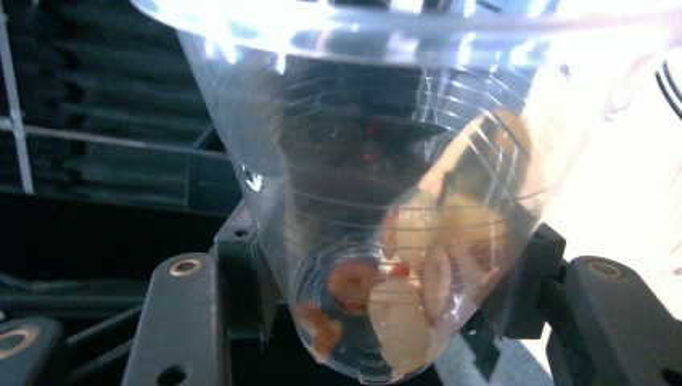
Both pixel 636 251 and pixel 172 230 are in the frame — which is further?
pixel 172 230

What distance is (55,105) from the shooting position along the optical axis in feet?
5.664

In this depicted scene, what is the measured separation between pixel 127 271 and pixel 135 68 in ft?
3.602

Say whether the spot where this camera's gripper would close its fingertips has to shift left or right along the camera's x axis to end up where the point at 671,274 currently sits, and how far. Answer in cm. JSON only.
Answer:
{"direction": "right", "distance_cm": 21.3}

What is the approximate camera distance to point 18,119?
1.719 meters

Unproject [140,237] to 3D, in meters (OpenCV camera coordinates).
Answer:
(-0.639, 0.144, 1.115)

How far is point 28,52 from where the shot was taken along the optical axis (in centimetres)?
165.3

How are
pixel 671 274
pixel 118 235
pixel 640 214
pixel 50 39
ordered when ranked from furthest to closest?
pixel 50 39, pixel 118 235, pixel 640 214, pixel 671 274

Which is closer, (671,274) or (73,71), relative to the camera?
(671,274)

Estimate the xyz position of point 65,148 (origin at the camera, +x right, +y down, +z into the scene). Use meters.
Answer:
(-1.418, -0.226, 1.784)

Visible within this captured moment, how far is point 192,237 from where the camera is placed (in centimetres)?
112.7

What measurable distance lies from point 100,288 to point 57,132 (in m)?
1.087

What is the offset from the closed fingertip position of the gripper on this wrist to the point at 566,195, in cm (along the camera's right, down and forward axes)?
(20.0, -0.4, 20.7)

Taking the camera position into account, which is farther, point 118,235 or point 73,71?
point 73,71

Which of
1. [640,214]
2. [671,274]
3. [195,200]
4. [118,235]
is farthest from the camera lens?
[195,200]

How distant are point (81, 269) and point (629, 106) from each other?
141.1cm

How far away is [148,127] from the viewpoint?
179.2 centimetres

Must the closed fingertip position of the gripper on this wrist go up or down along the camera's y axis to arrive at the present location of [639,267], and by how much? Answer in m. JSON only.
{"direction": "down", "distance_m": 0.049}

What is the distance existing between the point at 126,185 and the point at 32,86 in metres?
0.625

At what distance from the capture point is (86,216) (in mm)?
1086

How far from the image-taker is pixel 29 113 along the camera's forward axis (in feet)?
5.654

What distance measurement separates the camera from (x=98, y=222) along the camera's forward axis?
1094 mm

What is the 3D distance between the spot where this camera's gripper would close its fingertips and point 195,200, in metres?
1.359

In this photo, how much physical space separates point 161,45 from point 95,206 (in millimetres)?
998

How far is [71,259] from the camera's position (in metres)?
1.119

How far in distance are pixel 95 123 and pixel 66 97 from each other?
0.172 metres

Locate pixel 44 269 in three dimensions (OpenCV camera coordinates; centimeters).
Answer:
(-95.8, 25.0, 112.0)
